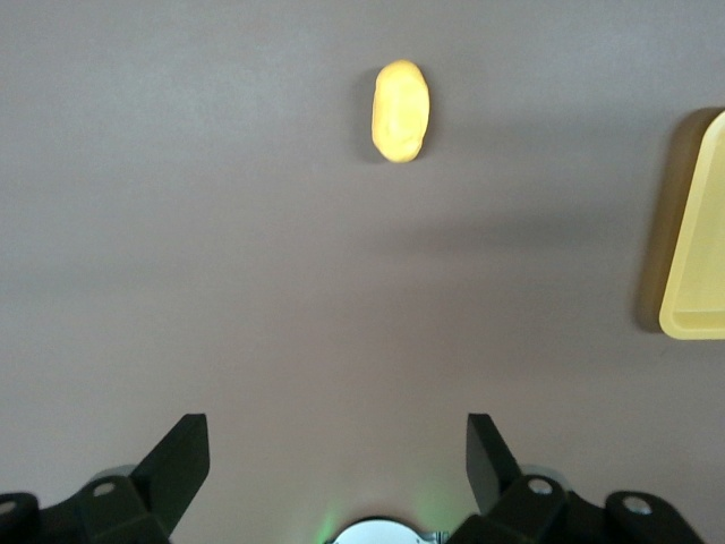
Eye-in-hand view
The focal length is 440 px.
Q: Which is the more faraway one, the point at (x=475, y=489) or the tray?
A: The tray
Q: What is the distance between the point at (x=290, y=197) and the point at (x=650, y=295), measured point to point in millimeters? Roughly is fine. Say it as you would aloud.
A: Four hundred thirty-three millimetres
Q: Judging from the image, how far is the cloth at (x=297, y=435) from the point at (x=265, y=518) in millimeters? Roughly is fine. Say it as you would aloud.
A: No cloth in view
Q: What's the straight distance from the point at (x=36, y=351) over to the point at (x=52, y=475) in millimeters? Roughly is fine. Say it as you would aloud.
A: Two hundred ten millimetres
